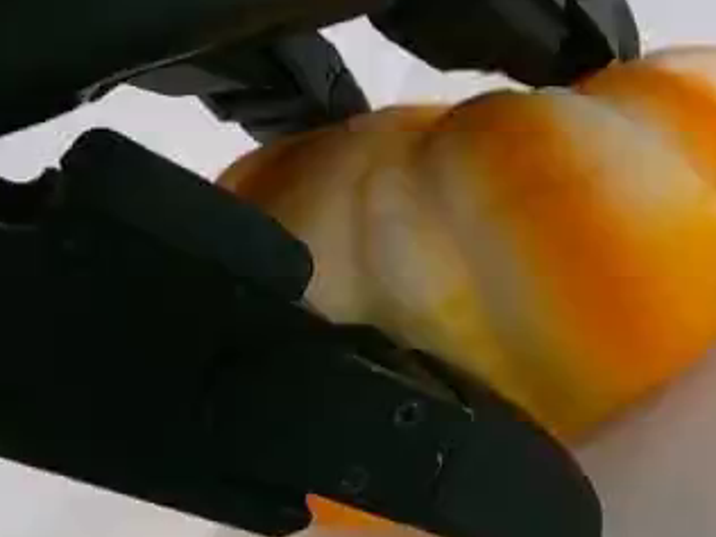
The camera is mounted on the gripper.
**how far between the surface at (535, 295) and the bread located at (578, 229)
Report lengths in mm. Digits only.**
10

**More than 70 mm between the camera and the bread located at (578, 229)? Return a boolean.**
True

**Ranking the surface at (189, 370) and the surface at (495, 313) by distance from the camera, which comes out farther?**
surface at (495, 313)

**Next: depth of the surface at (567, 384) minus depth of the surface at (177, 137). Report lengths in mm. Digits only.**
-192

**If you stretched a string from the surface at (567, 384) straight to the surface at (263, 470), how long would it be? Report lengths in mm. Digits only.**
46

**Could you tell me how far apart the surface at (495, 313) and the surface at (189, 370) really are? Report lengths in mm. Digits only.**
43

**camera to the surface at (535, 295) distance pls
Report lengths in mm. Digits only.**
115

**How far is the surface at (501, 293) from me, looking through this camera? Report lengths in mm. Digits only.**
115

